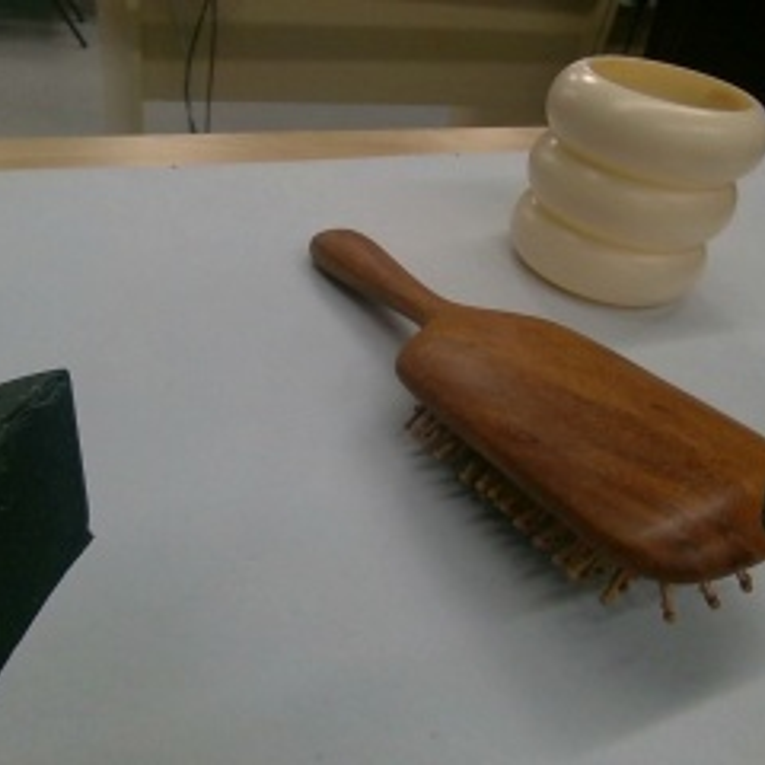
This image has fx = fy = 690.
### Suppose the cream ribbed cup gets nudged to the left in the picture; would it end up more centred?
Yes.

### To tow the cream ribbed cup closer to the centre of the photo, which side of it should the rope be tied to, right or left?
Left.

